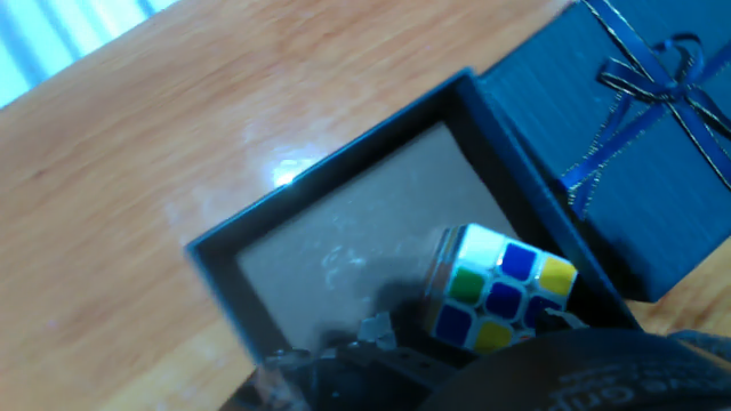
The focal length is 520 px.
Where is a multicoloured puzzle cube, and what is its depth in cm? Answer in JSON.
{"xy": [498, 280], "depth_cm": 23.8}
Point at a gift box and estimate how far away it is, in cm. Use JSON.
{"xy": [608, 95], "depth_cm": 27.5}
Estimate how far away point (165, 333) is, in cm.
28.3
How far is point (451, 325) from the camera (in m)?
0.23
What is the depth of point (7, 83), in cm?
28.9
